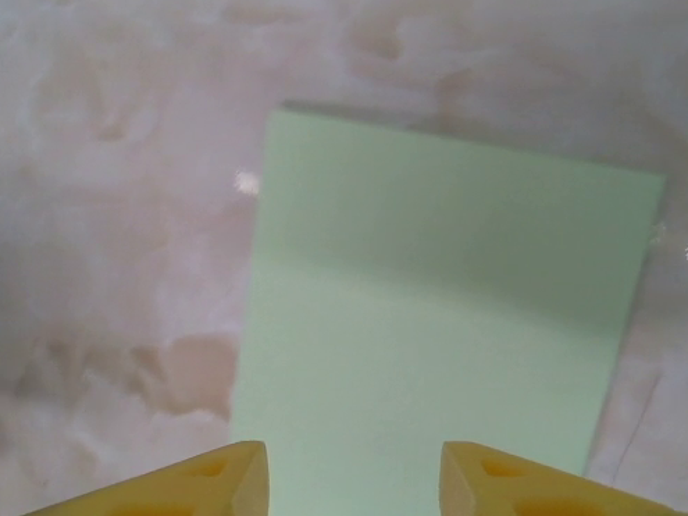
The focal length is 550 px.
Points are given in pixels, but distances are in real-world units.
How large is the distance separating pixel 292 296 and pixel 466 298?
0.047 m

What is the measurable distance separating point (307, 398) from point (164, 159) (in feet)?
0.261

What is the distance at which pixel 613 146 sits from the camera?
11.8 cm

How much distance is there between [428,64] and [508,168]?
0.102ft

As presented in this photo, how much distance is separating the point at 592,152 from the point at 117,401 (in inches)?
6.18

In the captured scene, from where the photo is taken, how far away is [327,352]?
0.149m

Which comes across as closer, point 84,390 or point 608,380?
point 608,380

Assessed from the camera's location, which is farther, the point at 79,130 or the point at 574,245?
the point at 79,130

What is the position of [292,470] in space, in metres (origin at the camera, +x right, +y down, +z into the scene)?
(-0.015, 0.061, 0.158)

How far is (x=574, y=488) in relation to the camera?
0.071 m

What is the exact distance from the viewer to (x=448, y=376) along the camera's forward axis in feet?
0.452

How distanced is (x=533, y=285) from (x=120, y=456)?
0.466 ft

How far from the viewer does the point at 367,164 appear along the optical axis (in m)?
0.137

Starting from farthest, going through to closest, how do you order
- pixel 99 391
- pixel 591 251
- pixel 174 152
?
pixel 99 391 > pixel 174 152 > pixel 591 251

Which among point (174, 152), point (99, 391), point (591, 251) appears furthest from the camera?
point (99, 391)

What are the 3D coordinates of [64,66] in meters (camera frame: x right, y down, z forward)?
(-0.084, -0.058, 0.165)

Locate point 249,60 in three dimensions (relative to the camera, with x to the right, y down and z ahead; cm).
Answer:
(-2.5, -5.2, 14.5)

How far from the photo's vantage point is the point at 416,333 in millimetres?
139

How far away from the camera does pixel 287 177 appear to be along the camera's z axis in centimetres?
14.5

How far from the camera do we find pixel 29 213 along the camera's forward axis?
17.8 cm

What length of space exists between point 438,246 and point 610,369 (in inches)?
1.92

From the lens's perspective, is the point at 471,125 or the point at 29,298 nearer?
the point at 471,125

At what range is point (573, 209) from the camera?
0.402ft
